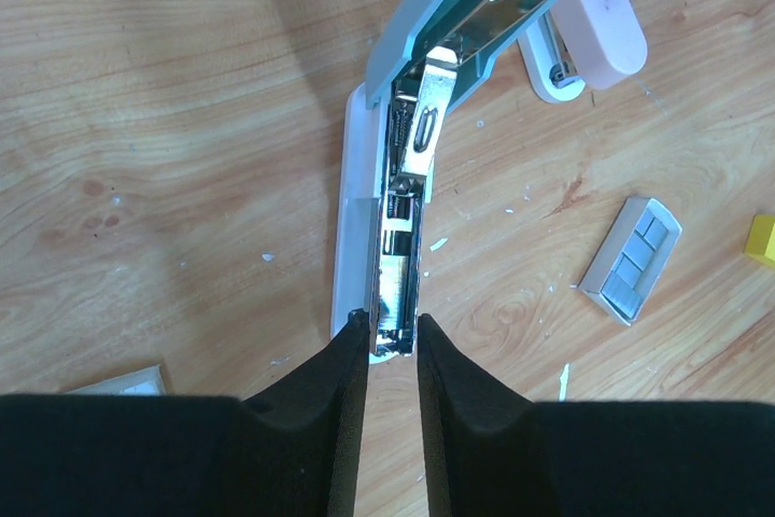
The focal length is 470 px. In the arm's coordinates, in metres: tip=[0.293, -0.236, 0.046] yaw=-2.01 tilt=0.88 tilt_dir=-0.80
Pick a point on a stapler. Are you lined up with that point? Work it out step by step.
Stapler: pixel (447, 37)
Going straight down, the gripper lands at: (391, 321)
Offset right in the image ≈ 0.003 m
Offset up in the image ≈ 0.079 m
Image right, in the arm's axes = (cos(yaw), sin(yaw)) = (cos(-2.01), sin(-2.01)) = (-0.425, -0.905)
Image up, in the arm's axes = (-sin(yaw), cos(yaw)) = (0.905, -0.425)
Move = offset right · image right + offset up · image up = 0.003 · (-0.425, -0.905) + 0.079 · (0.905, -0.425) = (0.070, -0.036) m
Goal = tip + move = (0.293, -0.236) + (0.070, -0.036) = (0.363, -0.272) m
Distance to move = √(0.070² + (-0.036)²) = 0.079 m
Lined up (within 0.02 m)? 0.079 ≥ 0.02, so no
